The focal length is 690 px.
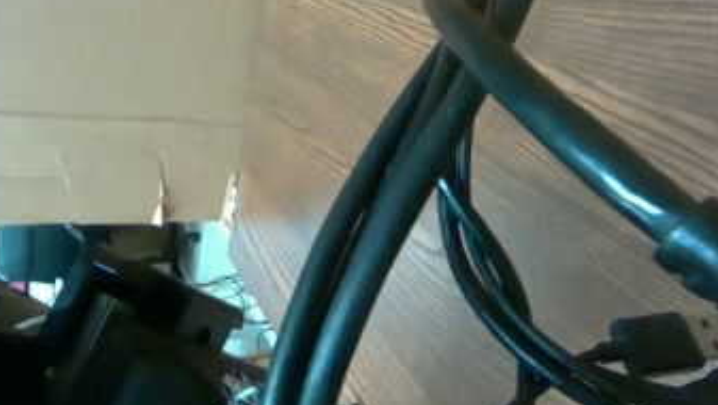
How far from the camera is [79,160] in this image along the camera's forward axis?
861 millimetres

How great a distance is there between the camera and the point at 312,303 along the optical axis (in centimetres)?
8.1

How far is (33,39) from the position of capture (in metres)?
0.778

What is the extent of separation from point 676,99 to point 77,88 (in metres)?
0.686

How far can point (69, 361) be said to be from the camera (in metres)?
0.151

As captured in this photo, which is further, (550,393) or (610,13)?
(550,393)

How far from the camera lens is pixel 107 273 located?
0.511 feet

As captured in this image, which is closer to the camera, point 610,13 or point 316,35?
point 610,13

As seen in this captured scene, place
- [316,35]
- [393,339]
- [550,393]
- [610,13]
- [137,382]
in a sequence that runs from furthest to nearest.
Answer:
1. [316,35]
2. [393,339]
3. [550,393]
4. [610,13]
5. [137,382]

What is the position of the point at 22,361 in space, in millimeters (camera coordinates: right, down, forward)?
(-75, 35, 149)

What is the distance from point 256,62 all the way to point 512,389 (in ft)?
1.873

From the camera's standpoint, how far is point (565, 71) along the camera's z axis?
44.0 cm

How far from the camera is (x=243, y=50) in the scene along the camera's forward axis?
2.959ft

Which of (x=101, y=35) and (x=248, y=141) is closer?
(x=101, y=35)

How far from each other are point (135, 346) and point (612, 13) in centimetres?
35.4

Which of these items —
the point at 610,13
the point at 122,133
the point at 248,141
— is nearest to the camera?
the point at 610,13

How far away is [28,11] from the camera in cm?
76.5

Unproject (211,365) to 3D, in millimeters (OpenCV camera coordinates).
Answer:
(-33, 36, 154)

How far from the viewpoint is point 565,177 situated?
0.442 metres

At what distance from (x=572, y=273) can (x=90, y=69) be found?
63.3 centimetres

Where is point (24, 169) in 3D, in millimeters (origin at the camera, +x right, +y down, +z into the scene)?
(-420, -41, 836)

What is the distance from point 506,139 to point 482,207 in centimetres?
5.5

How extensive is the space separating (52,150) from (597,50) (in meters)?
0.675
